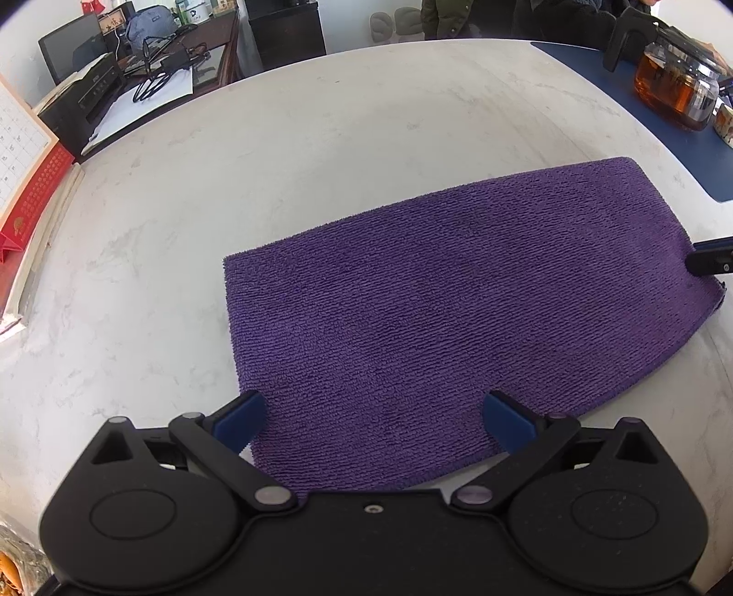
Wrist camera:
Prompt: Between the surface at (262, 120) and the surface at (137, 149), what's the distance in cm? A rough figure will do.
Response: ~19 cm

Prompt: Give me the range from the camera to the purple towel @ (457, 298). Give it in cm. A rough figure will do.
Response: ~17 cm

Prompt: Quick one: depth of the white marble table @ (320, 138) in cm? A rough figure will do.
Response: ~27 cm

